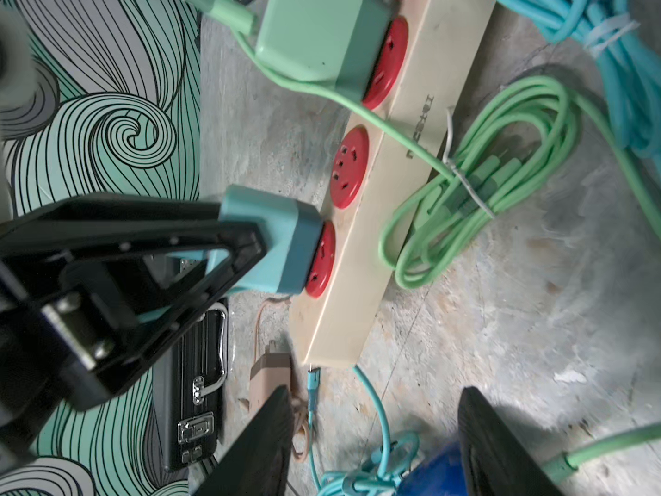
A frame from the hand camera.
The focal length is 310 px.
Compared with the jaws, the power strip at (447, 9) is off to the right.
Measured along the approach axis, the fingertips are short of the power strip at (447, 9) by 8.1 cm.
